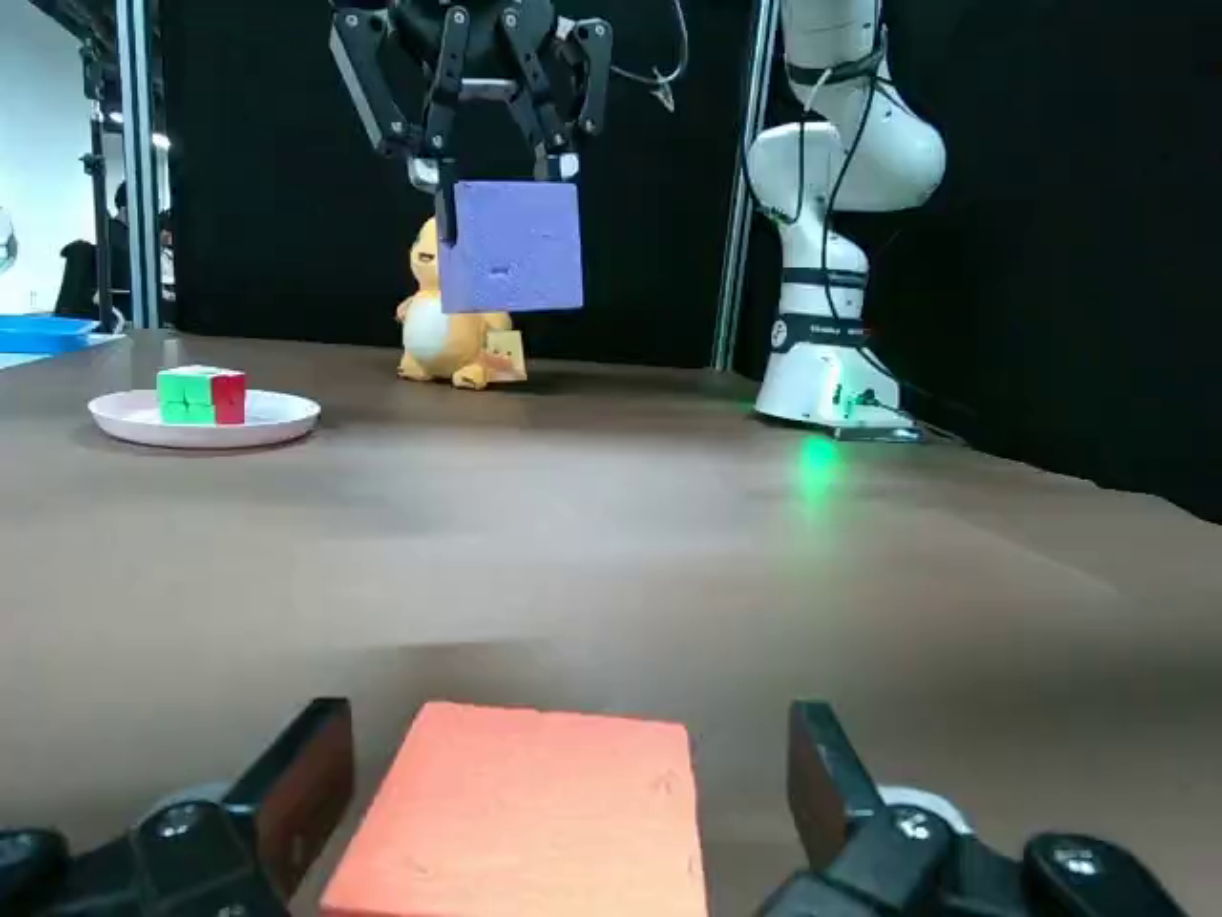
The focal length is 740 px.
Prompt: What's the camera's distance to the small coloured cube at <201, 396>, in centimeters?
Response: 62.1 centimeters

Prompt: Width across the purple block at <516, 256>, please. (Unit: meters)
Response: 0.068 meters

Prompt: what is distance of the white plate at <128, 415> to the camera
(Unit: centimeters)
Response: 63.9 centimeters

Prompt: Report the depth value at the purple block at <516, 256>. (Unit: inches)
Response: 14.3 inches

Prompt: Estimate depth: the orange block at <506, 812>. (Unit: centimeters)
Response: 13.4 centimeters

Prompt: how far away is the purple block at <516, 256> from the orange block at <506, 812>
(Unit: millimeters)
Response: 285 millimeters

